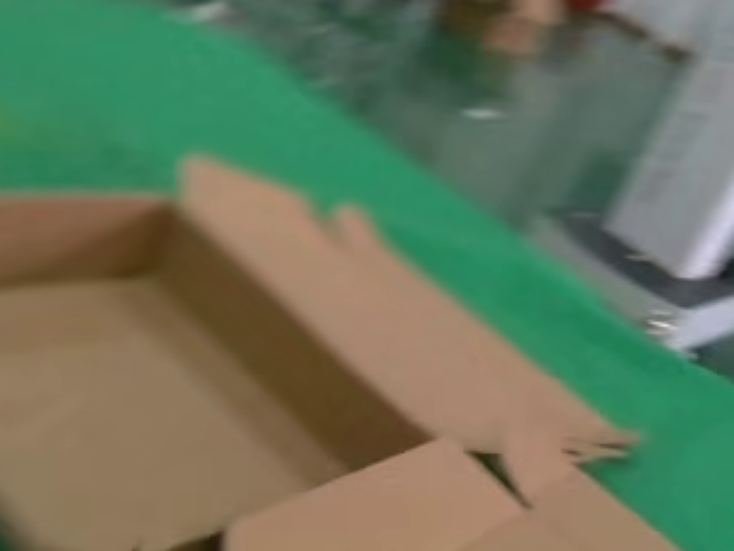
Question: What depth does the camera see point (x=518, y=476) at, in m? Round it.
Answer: Roughly 0.45 m from the viewpoint.

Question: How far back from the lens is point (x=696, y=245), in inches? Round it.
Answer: Close to 99 in.

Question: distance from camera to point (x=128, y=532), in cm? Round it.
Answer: Point (x=128, y=532) sits about 42 cm away.

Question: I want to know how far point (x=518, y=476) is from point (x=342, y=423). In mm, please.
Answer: The distance is about 105 mm.

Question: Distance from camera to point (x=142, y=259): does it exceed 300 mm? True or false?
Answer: True.

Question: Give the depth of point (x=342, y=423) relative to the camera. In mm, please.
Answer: I'd estimate 511 mm.

